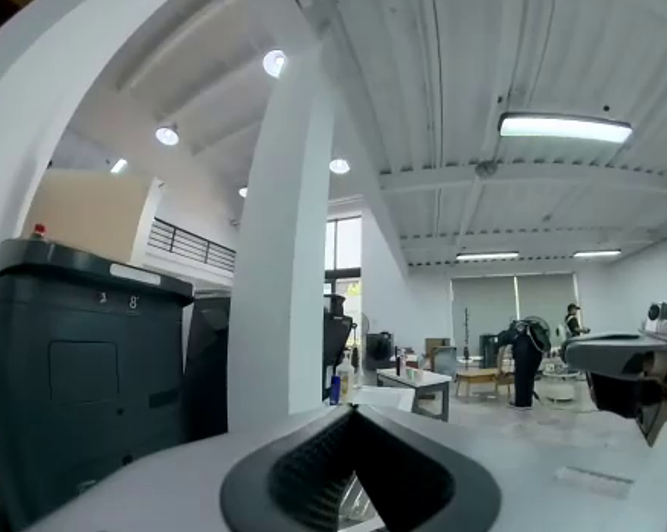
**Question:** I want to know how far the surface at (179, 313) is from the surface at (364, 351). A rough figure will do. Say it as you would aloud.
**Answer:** four hundred ninety-six centimetres

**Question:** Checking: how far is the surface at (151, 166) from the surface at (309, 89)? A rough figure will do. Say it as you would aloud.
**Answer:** six hundred centimetres

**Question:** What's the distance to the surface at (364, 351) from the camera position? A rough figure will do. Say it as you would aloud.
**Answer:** five hundred six centimetres

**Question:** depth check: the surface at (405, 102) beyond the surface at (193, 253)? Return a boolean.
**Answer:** false

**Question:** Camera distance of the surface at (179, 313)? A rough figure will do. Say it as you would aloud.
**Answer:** sixty-one centimetres

